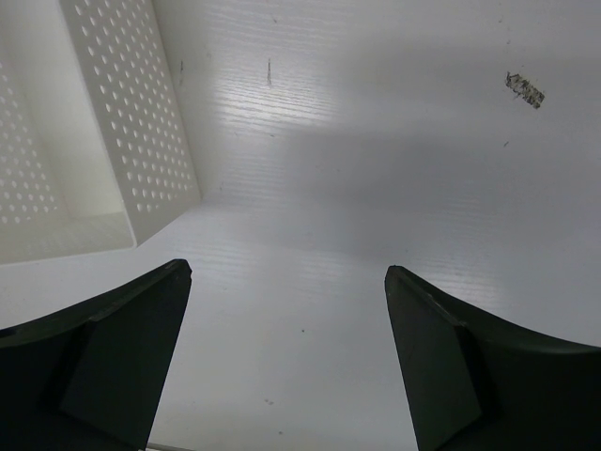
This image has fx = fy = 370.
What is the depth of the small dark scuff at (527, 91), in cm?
25.8
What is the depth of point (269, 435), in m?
0.37
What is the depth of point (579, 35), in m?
0.23
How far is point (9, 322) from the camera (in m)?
0.36
